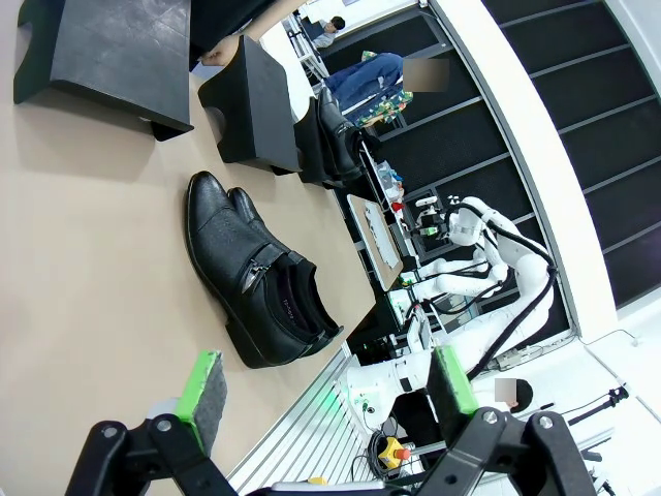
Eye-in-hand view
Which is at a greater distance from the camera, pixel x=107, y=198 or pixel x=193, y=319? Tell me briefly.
Ranking pixel x=107, y=198 and pixel x=193, y=319 by depth, the farther comes out as pixel x=193, y=319.
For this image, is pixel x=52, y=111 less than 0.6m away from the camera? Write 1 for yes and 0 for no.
1
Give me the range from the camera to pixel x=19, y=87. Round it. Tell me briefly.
In this image, the depth of pixel x=19, y=87 is roughly 0.24m.
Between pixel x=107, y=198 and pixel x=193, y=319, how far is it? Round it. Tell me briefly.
In the real scene, pixel x=193, y=319 and pixel x=107, y=198 are separated by 0.17m, point to point.
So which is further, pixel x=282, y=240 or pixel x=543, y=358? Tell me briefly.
Checking pixel x=282, y=240 against pixel x=543, y=358, the farther from the camera turns out to be pixel x=543, y=358.
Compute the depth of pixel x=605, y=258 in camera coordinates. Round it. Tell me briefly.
Seen from the camera, pixel x=605, y=258 lies at a depth of 3.76m.
